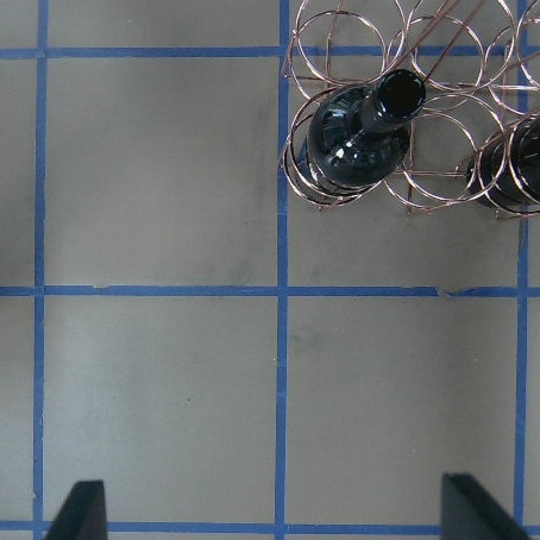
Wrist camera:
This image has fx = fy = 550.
depth to the bottle seen at (357, 142): 361 mm
left-right and up-down from the gripper's centerline to the bottle seen at (357, 142): right: 72 mm and up: 134 mm
